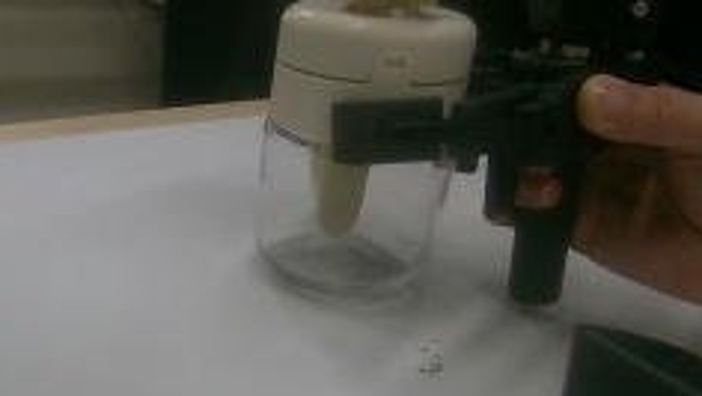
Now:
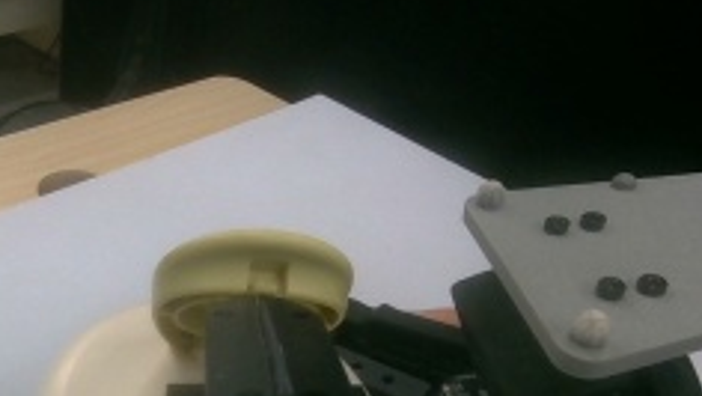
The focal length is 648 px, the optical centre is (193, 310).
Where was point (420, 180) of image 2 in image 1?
hidden
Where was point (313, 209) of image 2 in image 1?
hidden
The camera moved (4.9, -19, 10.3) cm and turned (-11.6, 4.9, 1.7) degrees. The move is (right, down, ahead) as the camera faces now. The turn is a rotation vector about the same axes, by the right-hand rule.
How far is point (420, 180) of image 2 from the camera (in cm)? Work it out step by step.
Same point in image 1: hidden, so can't triangulate
Depth by eye ≈ 47.0 cm
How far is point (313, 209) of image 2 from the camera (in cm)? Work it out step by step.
Same point in image 1: hidden, so can't triangulate
Depth by eye ≈ 41.9 cm
